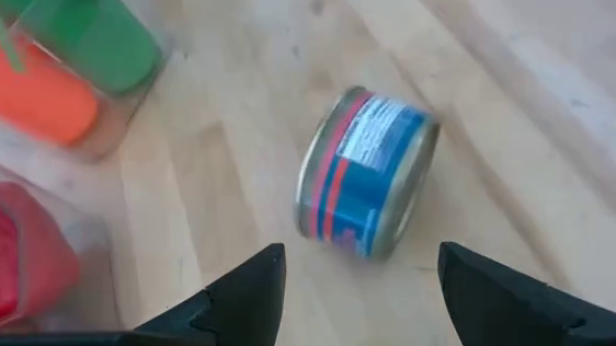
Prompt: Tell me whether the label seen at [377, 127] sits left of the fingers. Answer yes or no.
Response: No.

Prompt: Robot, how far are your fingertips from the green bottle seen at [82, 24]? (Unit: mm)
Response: About 279 mm.

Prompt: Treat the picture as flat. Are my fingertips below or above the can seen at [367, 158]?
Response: The fingertips appear below the can seen at [367, 158] in the picture.

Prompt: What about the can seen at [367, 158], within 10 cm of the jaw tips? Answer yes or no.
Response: Yes.

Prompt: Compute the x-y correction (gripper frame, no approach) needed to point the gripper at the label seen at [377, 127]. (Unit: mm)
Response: The alignment correction needed for the label seen at [377, 127] in the gripper's own frame is 12 mm to the right and 28 mm up.

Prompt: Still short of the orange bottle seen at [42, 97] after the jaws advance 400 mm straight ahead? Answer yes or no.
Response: No.

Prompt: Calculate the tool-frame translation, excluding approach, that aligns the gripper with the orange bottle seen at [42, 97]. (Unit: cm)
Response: It's 23.4 cm to the left and 3.2 cm up in the gripper's frame.

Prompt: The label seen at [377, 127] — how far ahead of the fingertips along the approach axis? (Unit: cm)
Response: The label seen at [377, 127]: 6.6 cm.

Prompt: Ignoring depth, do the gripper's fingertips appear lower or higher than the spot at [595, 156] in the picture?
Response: In the picture, the gripper's fingertips appear lower than the spot at [595, 156].

